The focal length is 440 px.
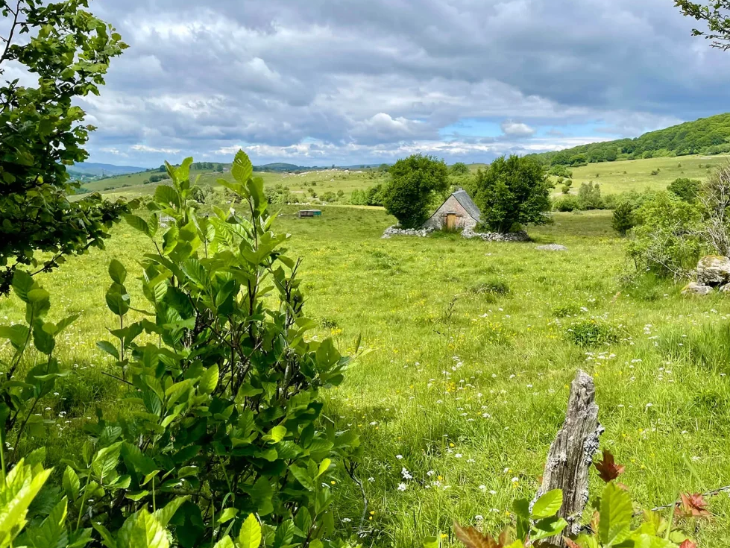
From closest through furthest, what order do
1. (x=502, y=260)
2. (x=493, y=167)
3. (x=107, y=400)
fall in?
(x=107, y=400), (x=502, y=260), (x=493, y=167)

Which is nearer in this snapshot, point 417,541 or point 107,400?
point 417,541

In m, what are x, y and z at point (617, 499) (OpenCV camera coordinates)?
(0.59, 0.53, 1.03)

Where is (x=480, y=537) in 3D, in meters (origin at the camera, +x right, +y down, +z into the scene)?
(0.32, 0.73, 1.22)

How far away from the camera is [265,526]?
156cm

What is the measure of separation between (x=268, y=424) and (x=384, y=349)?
7.60 m

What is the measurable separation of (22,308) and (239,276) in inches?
583

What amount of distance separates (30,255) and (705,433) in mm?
6913

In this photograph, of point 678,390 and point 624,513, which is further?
point 678,390

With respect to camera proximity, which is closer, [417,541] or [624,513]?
[624,513]

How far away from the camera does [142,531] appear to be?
0.96 m

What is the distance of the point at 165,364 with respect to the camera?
5.56 ft

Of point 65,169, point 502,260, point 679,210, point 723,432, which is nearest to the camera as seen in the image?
point 65,169

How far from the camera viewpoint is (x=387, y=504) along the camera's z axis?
3.84 meters

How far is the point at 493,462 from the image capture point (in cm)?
445

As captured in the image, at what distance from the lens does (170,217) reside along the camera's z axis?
6.86ft

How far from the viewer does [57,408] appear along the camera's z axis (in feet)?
20.2

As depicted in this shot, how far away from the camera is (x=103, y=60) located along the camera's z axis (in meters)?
3.94

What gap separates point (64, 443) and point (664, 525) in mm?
5546

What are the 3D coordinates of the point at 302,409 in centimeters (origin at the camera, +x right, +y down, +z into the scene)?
(-26, 56, 183)

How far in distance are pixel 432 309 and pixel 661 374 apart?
7.36 meters

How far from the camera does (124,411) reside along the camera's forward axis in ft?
18.3

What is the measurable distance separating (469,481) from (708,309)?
32.7 feet
